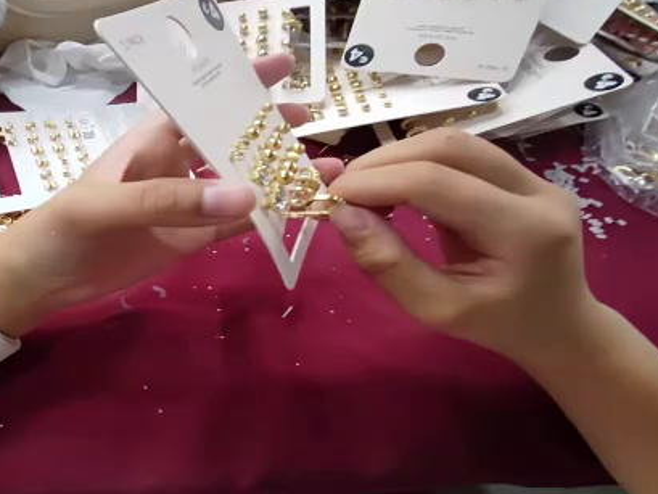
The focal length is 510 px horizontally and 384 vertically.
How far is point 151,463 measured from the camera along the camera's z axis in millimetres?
176

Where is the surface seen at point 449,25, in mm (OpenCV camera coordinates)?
(53, -145, 295)

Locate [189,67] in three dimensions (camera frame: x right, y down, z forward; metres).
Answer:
(-0.039, -0.066, 0.140)

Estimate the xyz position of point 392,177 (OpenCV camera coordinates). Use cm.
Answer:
(1.5, -2.5, 15.6)

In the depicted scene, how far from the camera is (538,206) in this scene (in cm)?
16.2

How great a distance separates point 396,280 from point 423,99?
0.589 feet

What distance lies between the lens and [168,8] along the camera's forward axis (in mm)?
140

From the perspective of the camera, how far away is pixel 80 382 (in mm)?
183

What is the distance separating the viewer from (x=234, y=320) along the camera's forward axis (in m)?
0.228

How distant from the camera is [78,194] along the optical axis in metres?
0.125

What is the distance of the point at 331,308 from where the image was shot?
0.249m

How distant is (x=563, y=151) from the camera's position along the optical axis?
373 mm

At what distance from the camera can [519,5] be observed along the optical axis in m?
0.295
